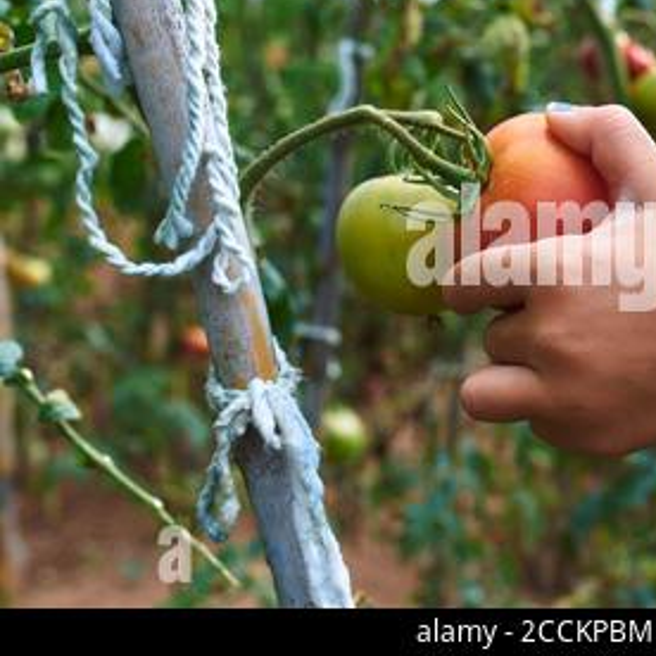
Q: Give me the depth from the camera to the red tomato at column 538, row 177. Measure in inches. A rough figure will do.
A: ~28 inches
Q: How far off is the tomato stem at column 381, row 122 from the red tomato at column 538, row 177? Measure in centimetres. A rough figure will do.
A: ~7 centimetres
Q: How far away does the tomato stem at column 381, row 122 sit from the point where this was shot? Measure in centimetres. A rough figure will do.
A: ~68 centimetres
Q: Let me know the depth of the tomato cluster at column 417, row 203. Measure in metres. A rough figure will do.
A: ~0.73 metres
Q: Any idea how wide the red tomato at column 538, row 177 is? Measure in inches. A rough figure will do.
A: ~2 inches
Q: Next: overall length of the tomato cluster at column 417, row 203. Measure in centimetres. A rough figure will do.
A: ~10 centimetres
